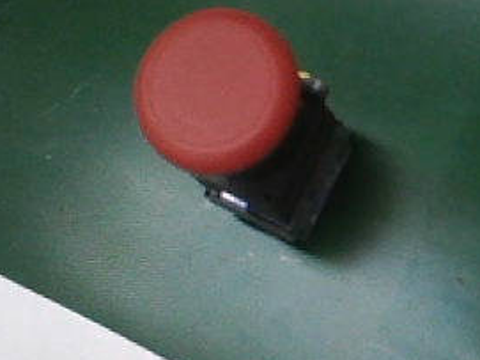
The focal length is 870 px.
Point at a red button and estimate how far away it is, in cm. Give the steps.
Pixel: (218, 73)
Edge pixels: (171, 161), (263, 22)
Apparent size = sqrt((263 - 171)^2 + (161 - 22)^2) = 167 px
True size: about 3.6 cm
Depth = focal length * true size / apparent size = 870 * 3.6 / 167 = 18.8 cm
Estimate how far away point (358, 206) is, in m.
0.255
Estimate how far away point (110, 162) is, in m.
0.270
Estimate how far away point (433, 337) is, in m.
0.244
